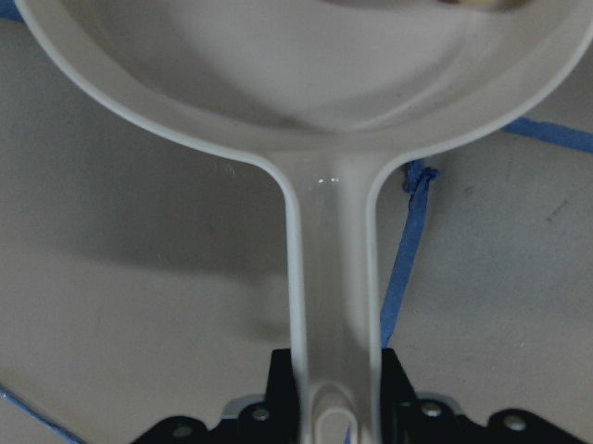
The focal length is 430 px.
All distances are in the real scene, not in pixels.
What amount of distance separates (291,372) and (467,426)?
5.5cm

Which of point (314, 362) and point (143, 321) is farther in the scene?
point (143, 321)

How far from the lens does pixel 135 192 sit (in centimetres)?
21.1

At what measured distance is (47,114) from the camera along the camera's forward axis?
200 millimetres

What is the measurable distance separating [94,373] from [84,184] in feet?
0.34

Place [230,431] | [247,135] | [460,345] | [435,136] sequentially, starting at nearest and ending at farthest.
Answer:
[230,431] < [435,136] < [247,135] < [460,345]

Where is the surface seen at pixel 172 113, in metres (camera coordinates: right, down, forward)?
(-0.056, -0.049, 0.190)

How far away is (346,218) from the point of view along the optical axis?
0.15m

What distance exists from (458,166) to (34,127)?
0.21 m

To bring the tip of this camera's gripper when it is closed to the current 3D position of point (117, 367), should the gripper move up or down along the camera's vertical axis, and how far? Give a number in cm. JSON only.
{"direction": "down", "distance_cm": 2.0}

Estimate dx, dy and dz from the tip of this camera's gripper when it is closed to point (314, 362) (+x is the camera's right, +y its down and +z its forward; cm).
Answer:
(-0.7, -1.0, -1.5)

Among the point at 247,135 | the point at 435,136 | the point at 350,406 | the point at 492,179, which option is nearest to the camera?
the point at 350,406

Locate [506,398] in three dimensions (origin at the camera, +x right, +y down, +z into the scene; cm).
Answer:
(12.3, 10.4, 25.4)

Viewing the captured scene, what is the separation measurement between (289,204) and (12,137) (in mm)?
145

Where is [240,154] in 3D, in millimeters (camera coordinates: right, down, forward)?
(-22, -26, 161)

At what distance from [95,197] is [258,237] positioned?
0.268ft

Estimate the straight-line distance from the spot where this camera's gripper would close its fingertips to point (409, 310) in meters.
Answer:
0.09

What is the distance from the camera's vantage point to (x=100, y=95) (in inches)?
6.06

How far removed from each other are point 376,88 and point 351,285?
4.36 inches

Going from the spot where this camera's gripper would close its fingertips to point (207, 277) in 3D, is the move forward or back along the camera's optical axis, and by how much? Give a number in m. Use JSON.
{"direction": "forward", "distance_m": 0.063}

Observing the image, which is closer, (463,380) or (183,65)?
(183,65)

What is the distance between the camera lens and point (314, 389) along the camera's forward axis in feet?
0.47

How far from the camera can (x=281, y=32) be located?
0.680 ft

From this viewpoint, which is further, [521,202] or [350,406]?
[521,202]

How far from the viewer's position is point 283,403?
121mm

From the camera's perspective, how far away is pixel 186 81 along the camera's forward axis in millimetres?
203

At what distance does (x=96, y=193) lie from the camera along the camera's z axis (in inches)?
8.25
